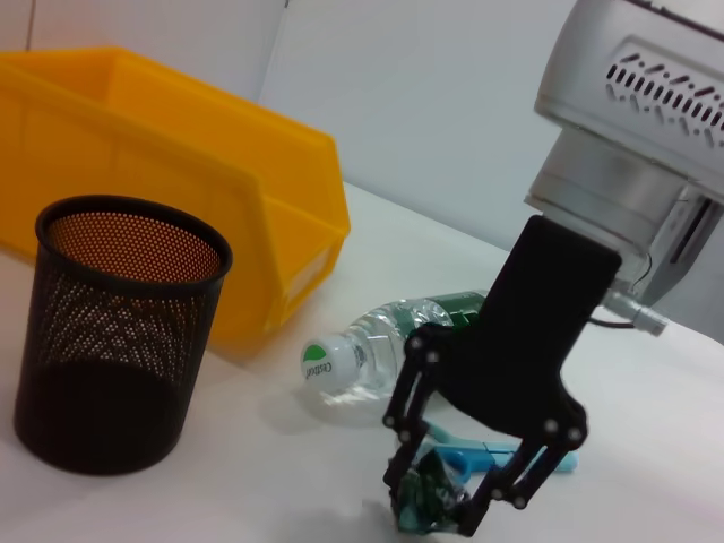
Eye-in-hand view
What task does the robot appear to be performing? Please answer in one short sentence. The robot appears to be picking up a small, shiny, crumpled green item with its gripper.
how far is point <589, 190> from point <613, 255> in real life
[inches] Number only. 1.0
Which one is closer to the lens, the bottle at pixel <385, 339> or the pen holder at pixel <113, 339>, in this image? pen holder
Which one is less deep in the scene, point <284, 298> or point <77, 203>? point <77, 203>
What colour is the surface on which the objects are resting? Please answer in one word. White
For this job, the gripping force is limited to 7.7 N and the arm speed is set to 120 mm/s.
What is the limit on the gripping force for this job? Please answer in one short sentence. The gripping force is limited to 7.7 N.
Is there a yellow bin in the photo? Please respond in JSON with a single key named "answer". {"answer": "yes"}
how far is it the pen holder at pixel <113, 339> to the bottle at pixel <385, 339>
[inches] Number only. 6.8
